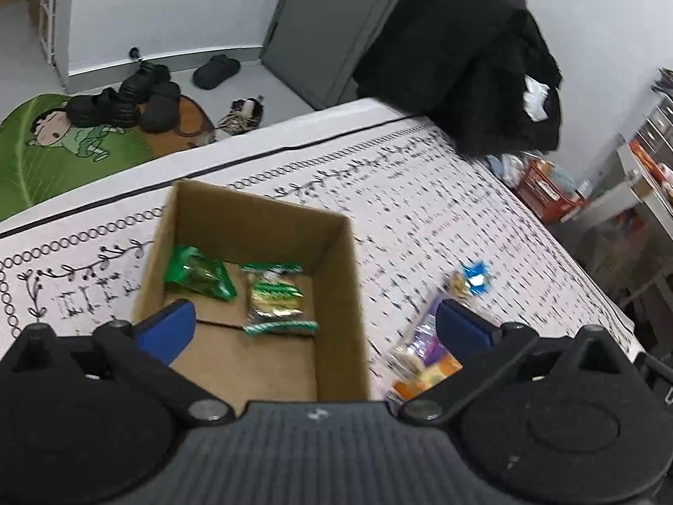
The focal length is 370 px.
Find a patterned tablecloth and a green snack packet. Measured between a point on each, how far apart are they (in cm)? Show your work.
Patterned tablecloth: at (419, 191), depth ≈ 52.0 cm
Green snack packet: at (199, 273), depth ≈ 28.5 cm
Difference in the image plane ≈ 25.7 cm
Depth difference = 52.0 - 28.5 = 23.5 cm
Straight-line distance = √(difference in the image plane² + depth difference²) = √(25.7² + 23.5²) = 34.8 cm
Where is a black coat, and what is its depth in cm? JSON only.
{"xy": [468, 58], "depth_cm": 54.9}
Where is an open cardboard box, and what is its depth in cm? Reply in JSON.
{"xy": [345, 280], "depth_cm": 28.1}
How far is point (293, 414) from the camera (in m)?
0.06
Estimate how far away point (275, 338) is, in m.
0.30
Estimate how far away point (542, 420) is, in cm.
4.9
